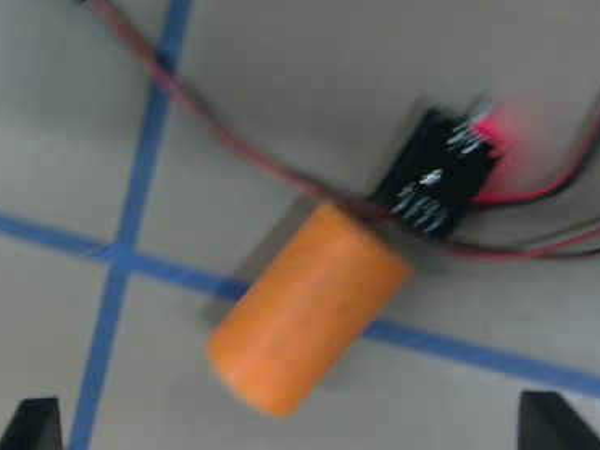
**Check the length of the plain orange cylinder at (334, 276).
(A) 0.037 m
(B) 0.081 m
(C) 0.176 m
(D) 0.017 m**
B

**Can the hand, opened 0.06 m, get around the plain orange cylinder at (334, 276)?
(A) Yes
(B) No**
A

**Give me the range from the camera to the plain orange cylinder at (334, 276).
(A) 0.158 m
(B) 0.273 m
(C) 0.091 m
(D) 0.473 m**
B

